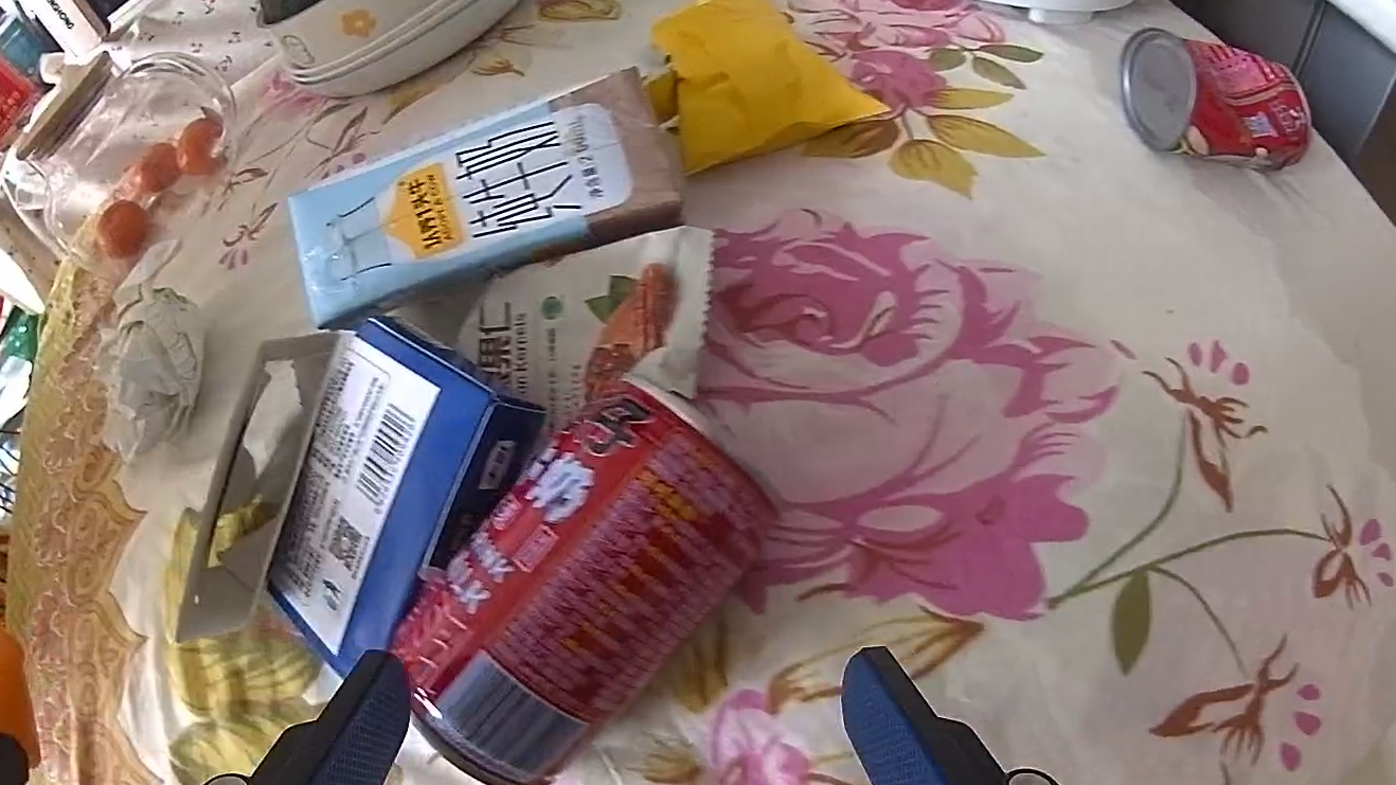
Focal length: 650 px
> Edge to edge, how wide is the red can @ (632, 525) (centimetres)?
Width-wise, the red can @ (632, 525) comes in at 5 cm.
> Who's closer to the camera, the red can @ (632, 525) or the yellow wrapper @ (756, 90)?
Comparing the red can @ (632, 525) with the yellow wrapper @ (756, 90), the nearer to the camera is the red can.
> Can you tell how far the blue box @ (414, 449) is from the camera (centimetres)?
The blue box @ (414, 449) is at a depth of 15 cm.
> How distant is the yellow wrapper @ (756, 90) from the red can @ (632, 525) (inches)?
A straight line from the red can @ (632, 525) to the yellow wrapper @ (756, 90) would be 7 in long.
